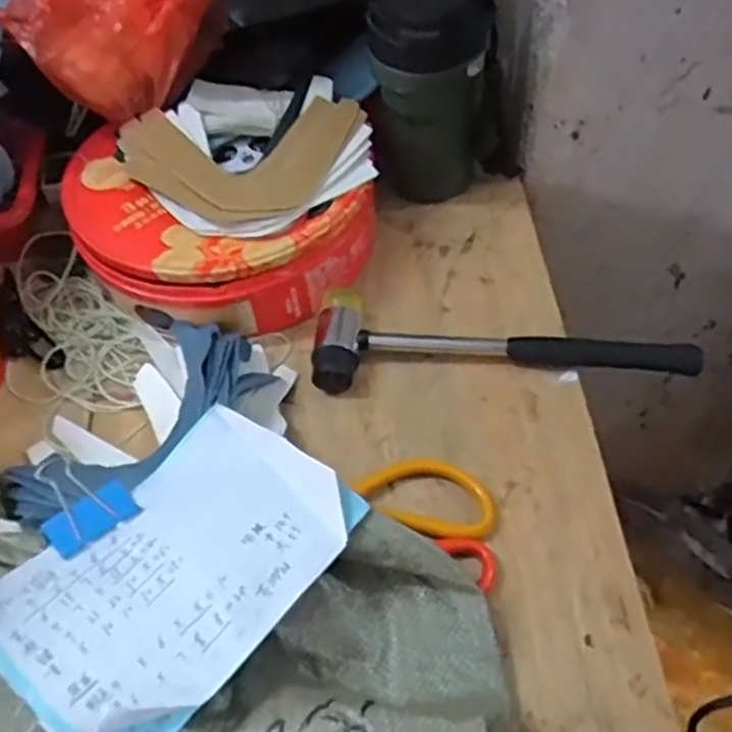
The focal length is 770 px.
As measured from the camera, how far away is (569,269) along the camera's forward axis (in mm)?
808

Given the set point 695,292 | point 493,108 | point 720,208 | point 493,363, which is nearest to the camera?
point 493,363

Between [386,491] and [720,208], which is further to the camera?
[720,208]

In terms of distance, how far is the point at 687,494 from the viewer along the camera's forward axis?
1.206m

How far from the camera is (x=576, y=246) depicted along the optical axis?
30.74 inches

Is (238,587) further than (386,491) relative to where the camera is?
No

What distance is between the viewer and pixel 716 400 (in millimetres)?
1027

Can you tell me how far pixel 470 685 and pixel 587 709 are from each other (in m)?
0.068

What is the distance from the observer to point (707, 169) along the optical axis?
0.682m

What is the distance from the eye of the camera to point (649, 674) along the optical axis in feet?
1.438

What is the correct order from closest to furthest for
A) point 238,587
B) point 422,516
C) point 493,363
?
point 238,587 < point 422,516 < point 493,363

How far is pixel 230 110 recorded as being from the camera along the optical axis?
2.058 feet

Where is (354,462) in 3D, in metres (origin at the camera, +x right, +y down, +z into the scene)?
(-0.008, 0.067, 0.537)

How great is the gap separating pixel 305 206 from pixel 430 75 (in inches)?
5.17

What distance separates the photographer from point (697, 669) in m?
0.961

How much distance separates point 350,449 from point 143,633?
193 millimetres

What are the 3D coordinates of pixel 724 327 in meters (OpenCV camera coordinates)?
(0.415, -0.044, 0.893)

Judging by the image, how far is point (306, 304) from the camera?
1.956 feet

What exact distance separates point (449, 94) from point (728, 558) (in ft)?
2.975

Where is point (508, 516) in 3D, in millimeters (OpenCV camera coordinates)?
(93, 98, 504)

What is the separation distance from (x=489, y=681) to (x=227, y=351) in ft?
0.911

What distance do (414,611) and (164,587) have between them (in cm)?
14.4

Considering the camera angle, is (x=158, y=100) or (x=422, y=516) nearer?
(x=422, y=516)
